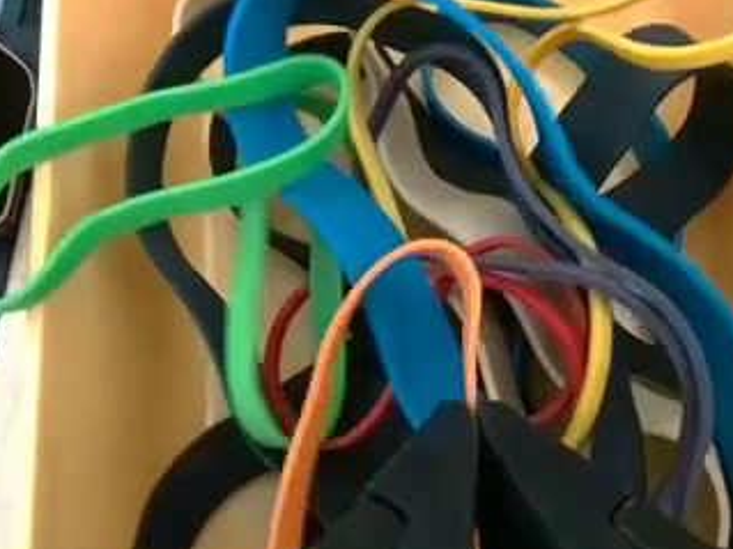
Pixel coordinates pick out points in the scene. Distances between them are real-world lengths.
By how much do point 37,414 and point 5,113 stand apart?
8.5cm

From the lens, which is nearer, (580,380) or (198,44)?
(580,380)

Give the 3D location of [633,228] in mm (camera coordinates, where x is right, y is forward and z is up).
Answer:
(43, 117, 7)

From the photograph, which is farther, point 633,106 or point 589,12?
point 589,12

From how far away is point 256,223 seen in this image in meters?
0.138

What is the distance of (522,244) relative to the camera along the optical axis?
0.126 metres

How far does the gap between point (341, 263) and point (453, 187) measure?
0.037 m

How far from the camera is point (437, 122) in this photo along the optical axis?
151mm

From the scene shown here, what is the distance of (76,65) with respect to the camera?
0.464 feet

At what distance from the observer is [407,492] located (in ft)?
0.242

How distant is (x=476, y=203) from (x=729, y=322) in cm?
5.3

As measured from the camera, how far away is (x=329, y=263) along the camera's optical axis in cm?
13.6

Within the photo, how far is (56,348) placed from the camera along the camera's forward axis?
124 mm

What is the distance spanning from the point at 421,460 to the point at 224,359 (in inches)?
2.58

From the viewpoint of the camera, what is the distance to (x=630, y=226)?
0.117m

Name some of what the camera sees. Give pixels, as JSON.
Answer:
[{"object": "orange band", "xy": [472, 318]}, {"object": "green band", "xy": [118, 138]}]

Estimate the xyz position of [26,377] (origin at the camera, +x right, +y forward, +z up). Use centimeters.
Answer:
(-5.4, 11.9, -1.6)

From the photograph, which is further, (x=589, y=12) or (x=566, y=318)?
(x=589, y=12)
